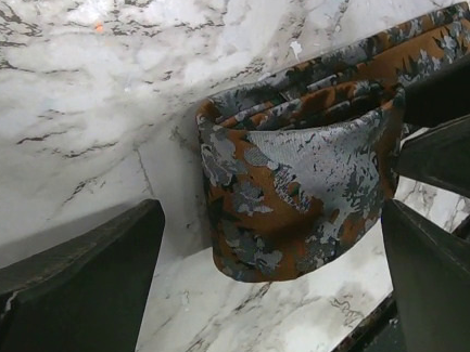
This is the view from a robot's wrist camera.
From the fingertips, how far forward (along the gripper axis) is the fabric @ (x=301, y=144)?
about 0.3 inches

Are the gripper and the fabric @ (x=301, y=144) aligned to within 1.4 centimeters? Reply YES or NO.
NO

